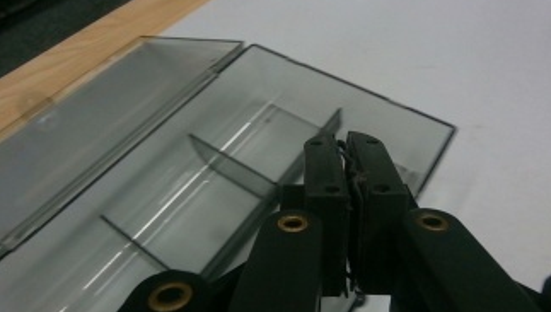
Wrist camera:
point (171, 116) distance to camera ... 0.19 meters
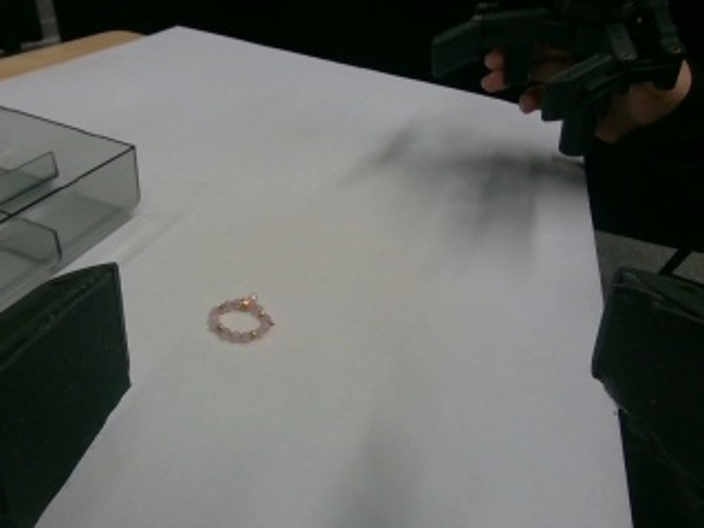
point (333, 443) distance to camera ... 0.19 meters
